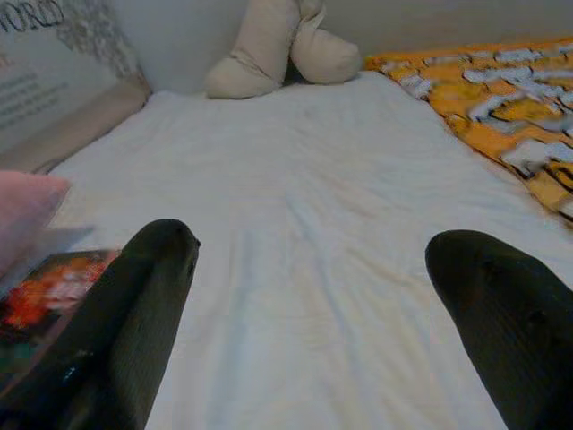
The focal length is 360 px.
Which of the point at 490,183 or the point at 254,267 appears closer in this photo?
the point at 254,267

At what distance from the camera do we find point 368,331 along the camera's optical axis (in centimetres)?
30.5

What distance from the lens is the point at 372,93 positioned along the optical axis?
94.0 cm

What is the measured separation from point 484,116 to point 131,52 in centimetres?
108.9

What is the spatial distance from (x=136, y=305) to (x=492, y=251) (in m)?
0.074

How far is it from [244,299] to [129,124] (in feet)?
2.606

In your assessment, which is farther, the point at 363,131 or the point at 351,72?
the point at 351,72

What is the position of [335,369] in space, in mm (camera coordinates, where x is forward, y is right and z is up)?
(278, 38, -119)

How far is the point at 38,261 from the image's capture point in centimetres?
43.6

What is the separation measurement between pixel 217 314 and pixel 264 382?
86mm

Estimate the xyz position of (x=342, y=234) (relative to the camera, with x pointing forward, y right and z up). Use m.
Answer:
(0.429, 0.066, -0.024)

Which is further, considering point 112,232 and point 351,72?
point 351,72

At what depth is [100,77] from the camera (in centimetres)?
102.6

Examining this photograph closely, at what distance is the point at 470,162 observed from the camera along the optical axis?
1.777 ft

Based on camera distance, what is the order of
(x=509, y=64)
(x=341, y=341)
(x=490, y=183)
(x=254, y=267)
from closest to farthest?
1. (x=341, y=341)
2. (x=254, y=267)
3. (x=490, y=183)
4. (x=509, y=64)

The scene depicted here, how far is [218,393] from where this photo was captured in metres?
0.271

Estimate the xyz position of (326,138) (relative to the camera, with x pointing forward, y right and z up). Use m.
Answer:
(0.707, 0.078, 0.145)

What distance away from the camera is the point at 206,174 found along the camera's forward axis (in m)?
0.627

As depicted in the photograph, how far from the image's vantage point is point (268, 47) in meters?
1.049

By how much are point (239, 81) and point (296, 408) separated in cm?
96.3

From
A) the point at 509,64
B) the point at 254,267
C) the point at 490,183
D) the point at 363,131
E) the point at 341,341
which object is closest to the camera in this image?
the point at 341,341

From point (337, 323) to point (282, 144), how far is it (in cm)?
45.7

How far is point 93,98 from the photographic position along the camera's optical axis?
0.972 metres
